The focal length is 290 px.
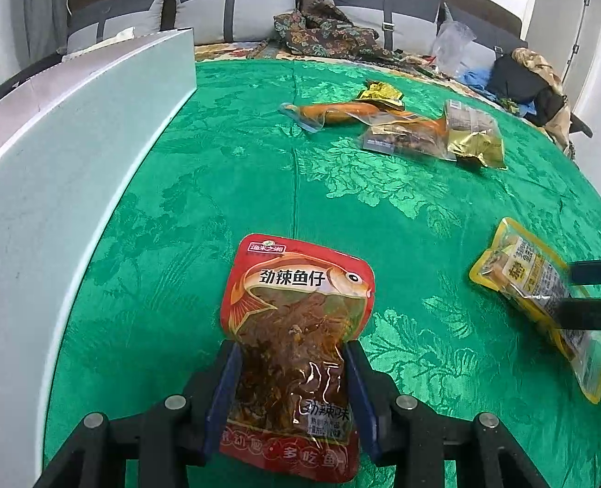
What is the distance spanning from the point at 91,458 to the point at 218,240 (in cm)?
14.1

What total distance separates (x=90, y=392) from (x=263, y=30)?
1279mm

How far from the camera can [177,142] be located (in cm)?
24.8

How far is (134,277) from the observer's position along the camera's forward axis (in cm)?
14.8

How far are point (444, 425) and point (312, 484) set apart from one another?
0.066 meters

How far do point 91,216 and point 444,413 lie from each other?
24.1 cm

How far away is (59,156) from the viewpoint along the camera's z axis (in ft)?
0.366

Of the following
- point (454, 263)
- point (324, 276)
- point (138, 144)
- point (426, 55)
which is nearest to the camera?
point (324, 276)

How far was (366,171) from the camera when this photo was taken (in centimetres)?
23.5

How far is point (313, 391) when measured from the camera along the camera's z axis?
9.7 centimetres

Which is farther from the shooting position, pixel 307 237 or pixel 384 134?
pixel 384 134

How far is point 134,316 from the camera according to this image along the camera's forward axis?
132mm

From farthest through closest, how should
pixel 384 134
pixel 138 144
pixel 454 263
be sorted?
pixel 384 134, pixel 138 144, pixel 454 263

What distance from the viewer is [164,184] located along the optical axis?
0.204m

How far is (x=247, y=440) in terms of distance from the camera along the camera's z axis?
8.9 centimetres

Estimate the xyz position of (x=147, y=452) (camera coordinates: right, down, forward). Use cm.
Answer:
(-3.7, 4.9, 4.8)

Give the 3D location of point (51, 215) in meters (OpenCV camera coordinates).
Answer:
(-0.134, -0.020, 0.111)

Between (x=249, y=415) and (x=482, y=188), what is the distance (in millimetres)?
289

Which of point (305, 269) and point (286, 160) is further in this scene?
point (286, 160)

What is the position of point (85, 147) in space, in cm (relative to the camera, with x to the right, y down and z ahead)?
(-13.4, -6.6, 13.6)

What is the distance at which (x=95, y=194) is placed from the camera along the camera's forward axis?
156 mm

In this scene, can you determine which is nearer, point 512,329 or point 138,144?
point 512,329

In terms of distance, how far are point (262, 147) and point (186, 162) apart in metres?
0.068
